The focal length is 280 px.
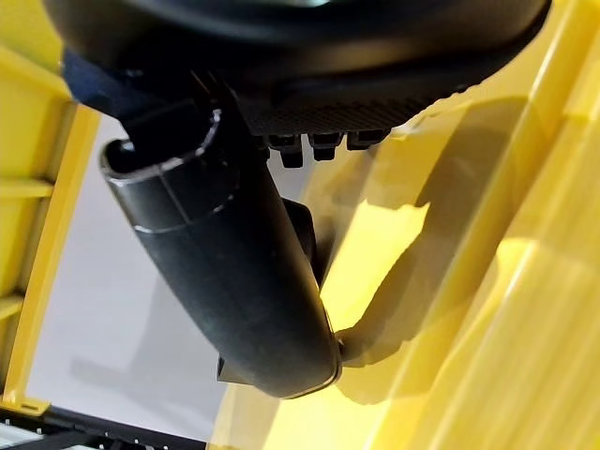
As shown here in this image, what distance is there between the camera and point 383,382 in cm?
8.9

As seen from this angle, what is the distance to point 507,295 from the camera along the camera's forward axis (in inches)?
2.90

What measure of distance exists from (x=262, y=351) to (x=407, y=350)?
4.3 centimetres

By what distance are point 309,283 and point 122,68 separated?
0.202 ft

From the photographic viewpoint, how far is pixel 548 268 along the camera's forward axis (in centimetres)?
7.2

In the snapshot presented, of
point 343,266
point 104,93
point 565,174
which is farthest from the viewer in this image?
point 343,266

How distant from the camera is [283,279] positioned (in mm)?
68

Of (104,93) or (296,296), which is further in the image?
(296,296)

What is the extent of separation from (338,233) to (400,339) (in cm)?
9.6

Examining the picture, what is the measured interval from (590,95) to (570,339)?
0.211ft

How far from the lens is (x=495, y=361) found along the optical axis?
7.5 centimetres

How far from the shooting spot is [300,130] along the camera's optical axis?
6.9cm

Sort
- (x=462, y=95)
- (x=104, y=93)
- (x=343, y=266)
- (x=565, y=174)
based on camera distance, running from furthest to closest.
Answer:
(x=343, y=266), (x=462, y=95), (x=565, y=174), (x=104, y=93)

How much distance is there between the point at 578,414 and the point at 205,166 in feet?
0.349

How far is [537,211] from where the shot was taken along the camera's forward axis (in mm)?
74

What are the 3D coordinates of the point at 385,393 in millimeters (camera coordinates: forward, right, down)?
(86, 26, 49)

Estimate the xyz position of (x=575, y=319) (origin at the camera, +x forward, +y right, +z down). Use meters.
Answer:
(0.072, 0.072, 0.022)

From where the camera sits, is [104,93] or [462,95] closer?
[104,93]

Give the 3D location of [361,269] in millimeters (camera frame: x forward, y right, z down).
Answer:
(133, 29, 17)

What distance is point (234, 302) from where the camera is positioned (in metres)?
0.064

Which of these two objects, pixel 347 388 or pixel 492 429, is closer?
pixel 492 429

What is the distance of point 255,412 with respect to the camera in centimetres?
19.5
